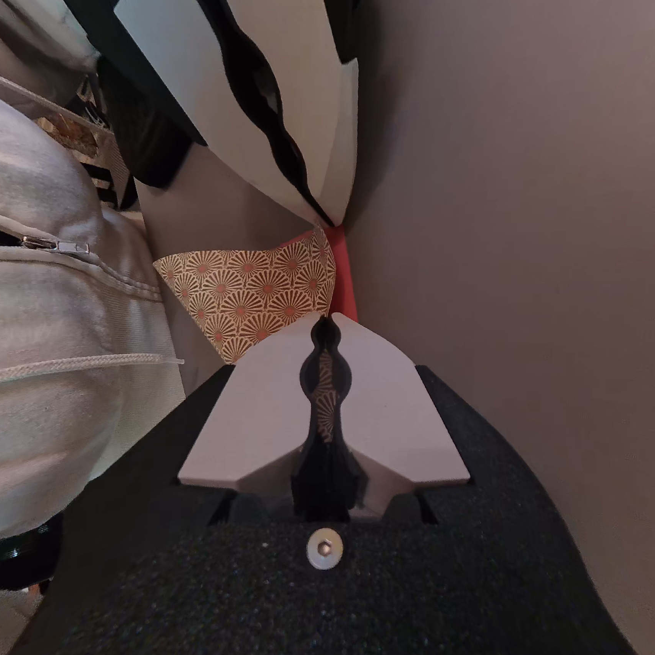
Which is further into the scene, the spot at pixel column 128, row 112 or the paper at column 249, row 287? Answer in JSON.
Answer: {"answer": "spot at pixel column 128, row 112"}
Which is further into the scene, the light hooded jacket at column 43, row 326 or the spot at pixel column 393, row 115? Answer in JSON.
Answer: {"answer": "light hooded jacket at column 43, row 326"}
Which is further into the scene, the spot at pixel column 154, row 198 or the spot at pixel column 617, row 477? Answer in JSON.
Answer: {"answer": "spot at pixel column 154, row 198"}
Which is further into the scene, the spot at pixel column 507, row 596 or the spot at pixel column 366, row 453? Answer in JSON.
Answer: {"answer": "spot at pixel column 366, row 453"}
